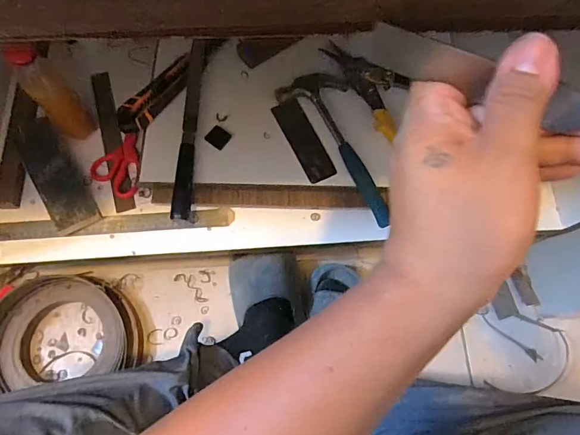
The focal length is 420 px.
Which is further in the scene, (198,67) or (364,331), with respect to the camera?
(198,67)

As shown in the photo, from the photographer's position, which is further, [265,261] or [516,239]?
[265,261]

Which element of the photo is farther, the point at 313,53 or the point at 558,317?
the point at 558,317

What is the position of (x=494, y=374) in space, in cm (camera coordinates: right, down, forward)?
(33.9, 26.0, 68.8)

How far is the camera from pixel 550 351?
69.8 centimetres

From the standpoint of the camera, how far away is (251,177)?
602 millimetres

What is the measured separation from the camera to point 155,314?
0.705 m

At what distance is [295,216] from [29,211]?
38.7 cm

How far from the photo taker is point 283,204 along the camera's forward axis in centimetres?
60.9

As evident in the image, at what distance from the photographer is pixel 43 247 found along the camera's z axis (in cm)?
59.5

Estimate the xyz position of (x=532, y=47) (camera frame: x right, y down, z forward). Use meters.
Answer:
(0.104, -0.073, 0.179)

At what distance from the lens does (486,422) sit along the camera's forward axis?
0.467 meters

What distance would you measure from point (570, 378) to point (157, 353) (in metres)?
0.690

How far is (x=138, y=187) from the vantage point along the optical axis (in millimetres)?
619

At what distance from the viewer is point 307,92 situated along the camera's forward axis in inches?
24.05

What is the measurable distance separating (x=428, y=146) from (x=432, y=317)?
76mm

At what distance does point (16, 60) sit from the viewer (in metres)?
0.487

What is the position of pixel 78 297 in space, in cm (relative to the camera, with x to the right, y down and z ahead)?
(-34.7, 13.1, 68.3)

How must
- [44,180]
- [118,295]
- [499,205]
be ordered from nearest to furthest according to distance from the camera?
[499,205] → [44,180] → [118,295]

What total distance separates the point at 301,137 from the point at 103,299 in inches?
15.99

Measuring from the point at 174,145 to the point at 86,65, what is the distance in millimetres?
229

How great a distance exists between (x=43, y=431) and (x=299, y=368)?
34.4 cm

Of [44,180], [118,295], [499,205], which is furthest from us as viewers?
[118,295]
